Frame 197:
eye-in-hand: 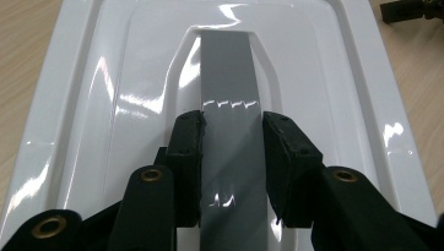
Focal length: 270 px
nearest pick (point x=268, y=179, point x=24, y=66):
point x=268, y=179
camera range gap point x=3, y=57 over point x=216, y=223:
17.3 cm
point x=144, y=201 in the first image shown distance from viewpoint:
6.2 cm
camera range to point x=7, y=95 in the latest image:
25.0 cm
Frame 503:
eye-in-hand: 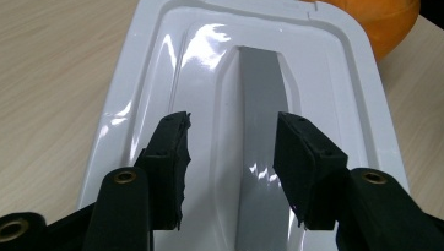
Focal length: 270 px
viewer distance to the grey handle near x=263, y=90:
15.2 cm
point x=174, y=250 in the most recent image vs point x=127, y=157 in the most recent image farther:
point x=127, y=157 in the most recent image
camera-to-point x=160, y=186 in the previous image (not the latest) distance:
6.8 cm
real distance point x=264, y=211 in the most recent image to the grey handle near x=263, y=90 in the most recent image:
6.9 cm
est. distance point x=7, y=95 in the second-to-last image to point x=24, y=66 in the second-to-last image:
3.4 cm
